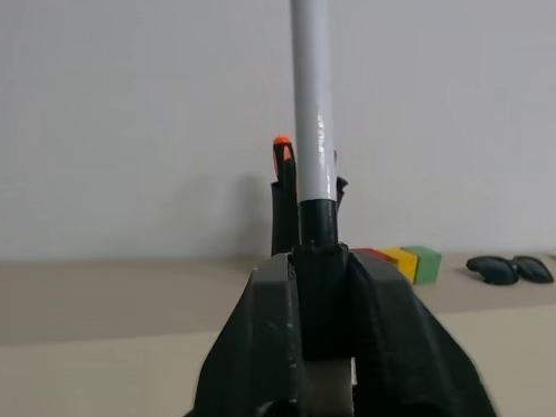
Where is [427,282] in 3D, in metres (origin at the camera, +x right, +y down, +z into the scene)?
(0.198, 0.098, 0.580)

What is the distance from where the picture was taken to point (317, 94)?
0.317 feet

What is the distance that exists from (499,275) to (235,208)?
377 mm

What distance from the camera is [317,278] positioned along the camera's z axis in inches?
3.46

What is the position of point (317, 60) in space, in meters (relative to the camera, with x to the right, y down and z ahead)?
(0.008, -0.032, 0.097)

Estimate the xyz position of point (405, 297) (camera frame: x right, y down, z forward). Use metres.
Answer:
(0.022, 0.015, 0.074)

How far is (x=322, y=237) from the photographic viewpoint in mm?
92

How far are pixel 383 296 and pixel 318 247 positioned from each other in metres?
0.020

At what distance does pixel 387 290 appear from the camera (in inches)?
3.00

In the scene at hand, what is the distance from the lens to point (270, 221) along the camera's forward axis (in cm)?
58.5

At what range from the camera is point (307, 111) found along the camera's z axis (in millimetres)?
97

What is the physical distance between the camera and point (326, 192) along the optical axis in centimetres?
9.4

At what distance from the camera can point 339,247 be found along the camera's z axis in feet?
0.298

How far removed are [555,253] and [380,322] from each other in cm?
84.4

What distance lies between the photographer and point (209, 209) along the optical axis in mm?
555
